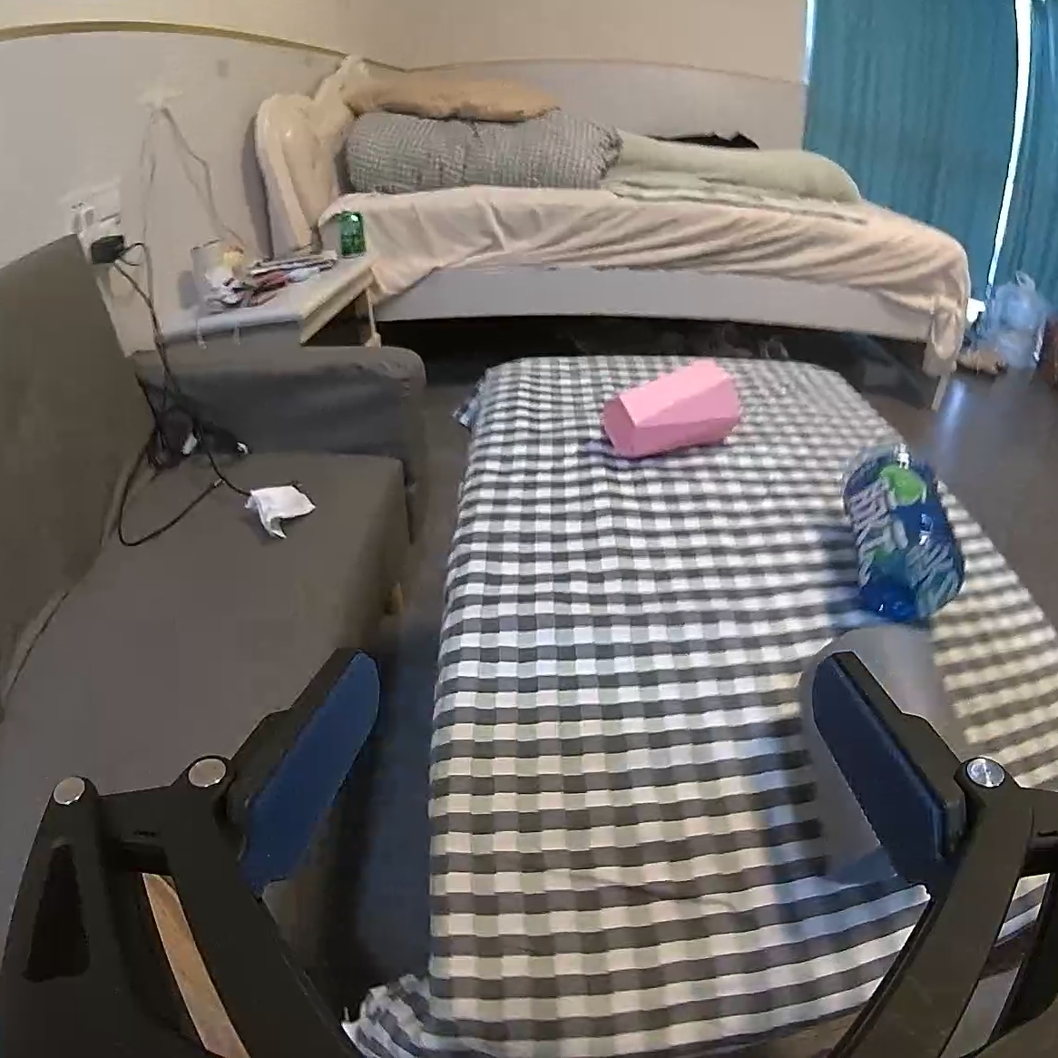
Q1. Using depth, how far is the pink block at (x=687, y=408) from the blue packet at (x=909, y=556)?
A1. approximately 20.4 cm

Q2. Depth check: which is nearer the camera, the blue packet or the pink block?
A2. the blue packet

Q3. Does a 14 cm opening suffice to grasp the pink block across its width?
A3. yes

Q4. Estimate the actual length of the pink block.
A4. approximately 10.8 cm

